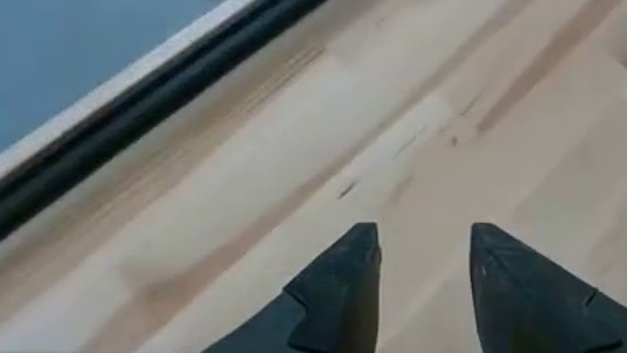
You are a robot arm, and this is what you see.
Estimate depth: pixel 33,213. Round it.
0.31 m
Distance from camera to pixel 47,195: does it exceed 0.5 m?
no
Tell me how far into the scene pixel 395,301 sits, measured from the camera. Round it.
0.29 m
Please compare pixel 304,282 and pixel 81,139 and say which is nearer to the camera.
pixel 304,282
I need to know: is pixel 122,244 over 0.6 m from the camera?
no
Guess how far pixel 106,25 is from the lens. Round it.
1.45 m
